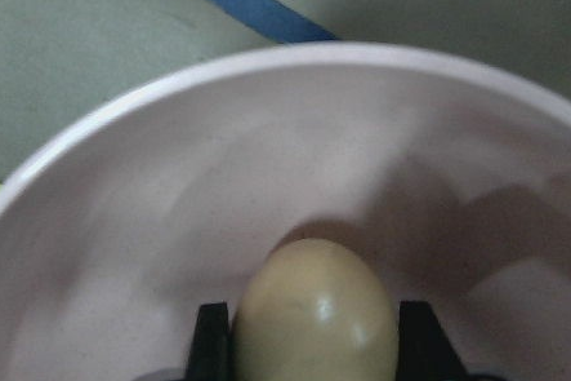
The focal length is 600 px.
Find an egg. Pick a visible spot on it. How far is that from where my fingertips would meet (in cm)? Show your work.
Where the fingertips would meet: at (312, 341), depth ≈ 16.0 cm
Egg: at (316, 318), depth ≈ 13.4 cm
Forward = object depth - fingertip depth = 13.4 - 16.0 = -2.6 cm
Right of the fingertips ≈ -0.1 cm
Down from the fingertips ≈ -1.4 cm
Distance = sqrt(forward^2 + right^2 + down^2) = sqrt((-2.6)^2 + (-0.1)^2 + (-1.4)^2) = 3.0 cm
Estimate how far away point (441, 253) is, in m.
0.156
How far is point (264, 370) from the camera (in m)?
0.134
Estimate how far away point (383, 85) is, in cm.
10.7
